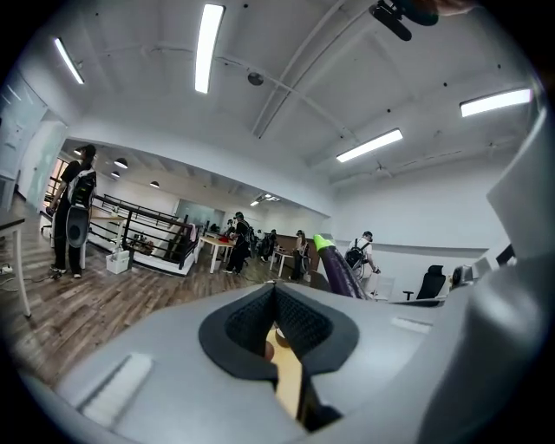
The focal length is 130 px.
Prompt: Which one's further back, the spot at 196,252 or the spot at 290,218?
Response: spot at 290,218

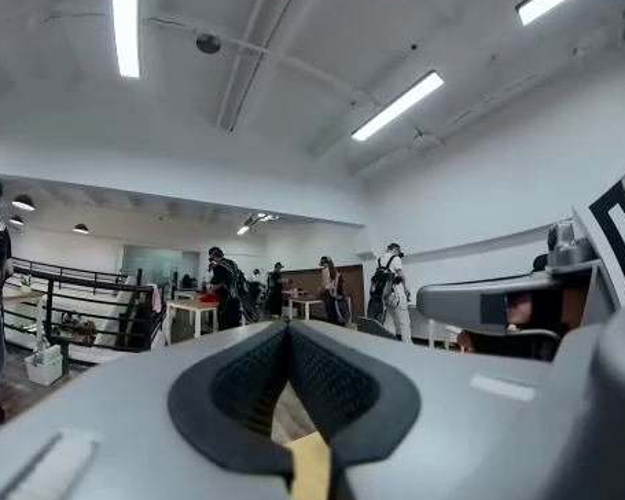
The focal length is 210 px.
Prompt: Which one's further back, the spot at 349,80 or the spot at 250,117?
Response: spot at 250,117

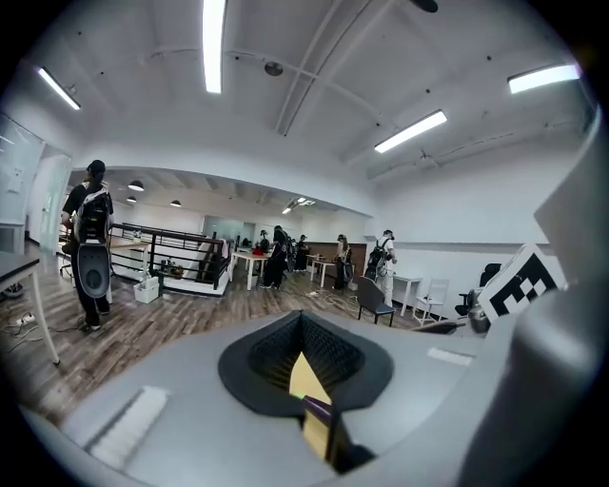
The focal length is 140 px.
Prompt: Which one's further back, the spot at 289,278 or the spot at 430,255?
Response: spot at 289,278

